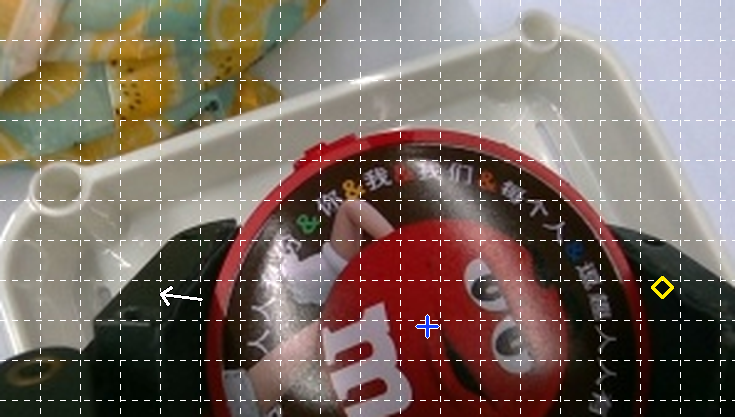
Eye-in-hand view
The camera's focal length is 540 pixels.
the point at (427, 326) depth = 7.4 cm.
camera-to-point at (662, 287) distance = 7.5 cm.
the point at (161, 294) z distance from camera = 6.8 cm.
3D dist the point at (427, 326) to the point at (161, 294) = 3.6 cm.
